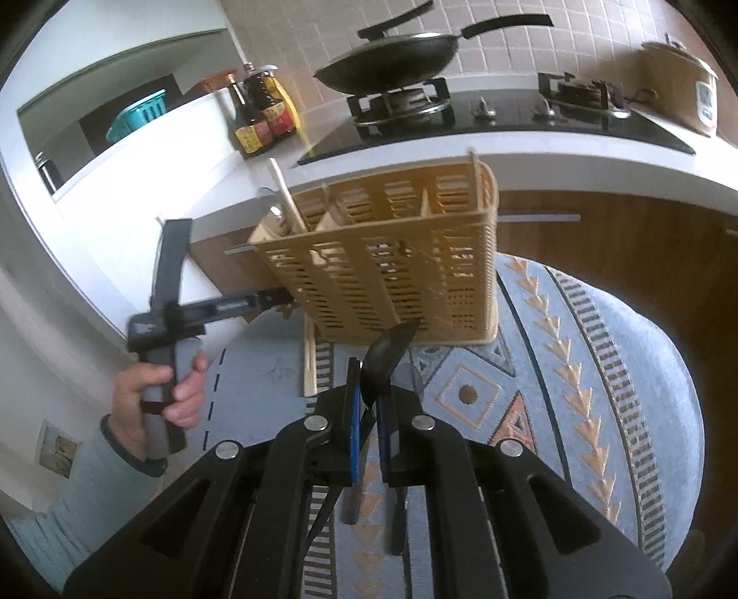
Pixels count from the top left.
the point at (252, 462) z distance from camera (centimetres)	7
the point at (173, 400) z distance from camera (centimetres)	20
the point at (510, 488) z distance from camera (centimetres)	5
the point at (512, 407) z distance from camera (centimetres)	20
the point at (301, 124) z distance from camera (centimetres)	81
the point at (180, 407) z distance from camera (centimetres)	20
